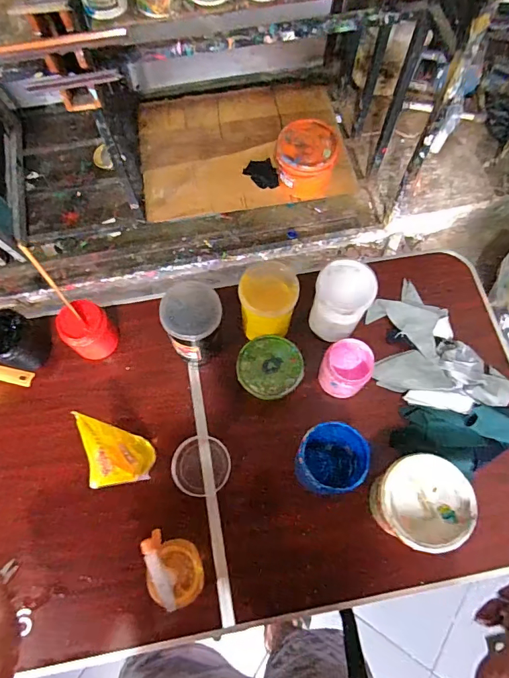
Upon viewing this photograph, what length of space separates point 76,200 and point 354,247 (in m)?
1.13

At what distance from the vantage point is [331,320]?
74.8 cm

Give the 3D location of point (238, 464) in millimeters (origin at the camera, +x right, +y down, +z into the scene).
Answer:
(-28, 225, 768)

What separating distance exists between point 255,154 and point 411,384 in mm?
1273

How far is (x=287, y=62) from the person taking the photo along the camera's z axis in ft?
6.20

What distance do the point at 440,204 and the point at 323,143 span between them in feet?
1.69

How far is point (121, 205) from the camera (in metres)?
1.69

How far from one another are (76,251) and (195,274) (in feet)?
1.52

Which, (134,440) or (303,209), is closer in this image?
(134,440)

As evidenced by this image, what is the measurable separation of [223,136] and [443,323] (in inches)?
57.03

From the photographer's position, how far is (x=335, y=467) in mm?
603

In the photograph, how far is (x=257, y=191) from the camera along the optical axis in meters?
1.69

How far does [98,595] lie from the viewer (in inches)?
27.24

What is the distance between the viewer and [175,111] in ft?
5.93

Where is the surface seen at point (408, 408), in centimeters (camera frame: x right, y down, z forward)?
(28.0, 12.6, 78.2)

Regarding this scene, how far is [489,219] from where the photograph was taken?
5.664ft

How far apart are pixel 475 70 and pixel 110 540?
1949 mm

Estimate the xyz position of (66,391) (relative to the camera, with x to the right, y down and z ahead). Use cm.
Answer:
(-35.1, 9.7, 80.3)

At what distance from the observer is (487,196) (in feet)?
5.37

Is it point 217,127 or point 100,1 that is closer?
point 100,1

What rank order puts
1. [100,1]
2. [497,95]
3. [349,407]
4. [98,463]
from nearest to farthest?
1. [98,463]
2. [349,407]
3. [100,1]
4. [497,95]

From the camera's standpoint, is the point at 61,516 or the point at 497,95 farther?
the point at 497,95

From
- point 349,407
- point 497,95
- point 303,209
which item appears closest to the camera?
point 349,407
